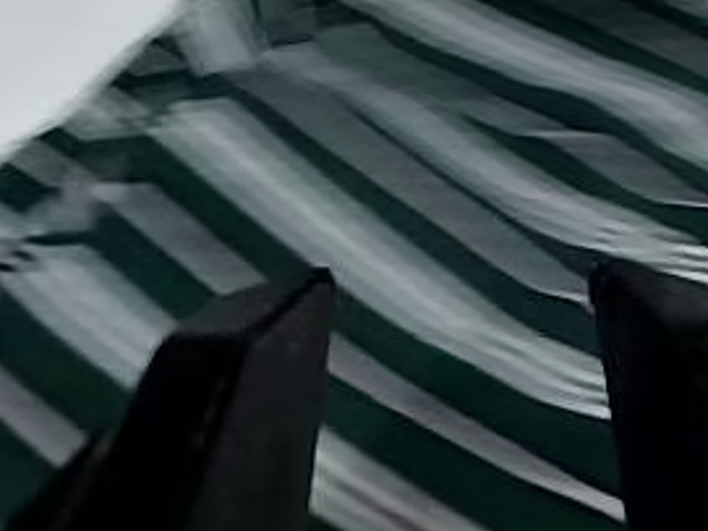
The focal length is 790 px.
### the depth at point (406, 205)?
19.5 cm.

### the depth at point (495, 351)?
17.1 cm.

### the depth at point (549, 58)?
22.0 cm.

